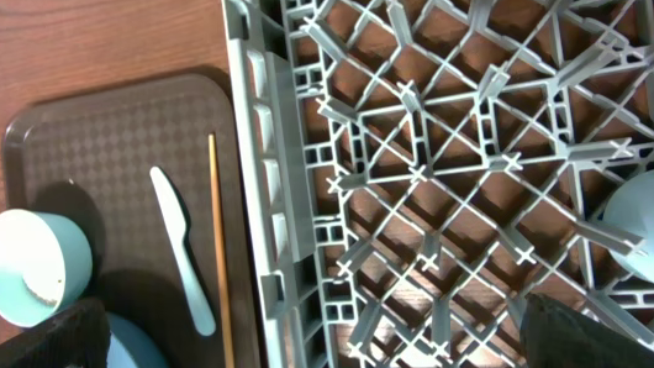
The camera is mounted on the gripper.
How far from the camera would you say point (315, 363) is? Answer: 32.6 centimeters
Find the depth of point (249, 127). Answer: 26.5 centimeters
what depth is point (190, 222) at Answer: 38.8 centimeters
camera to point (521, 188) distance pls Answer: 30.3 centimeters
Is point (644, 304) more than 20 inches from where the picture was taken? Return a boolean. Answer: False
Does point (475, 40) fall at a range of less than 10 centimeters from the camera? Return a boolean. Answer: False
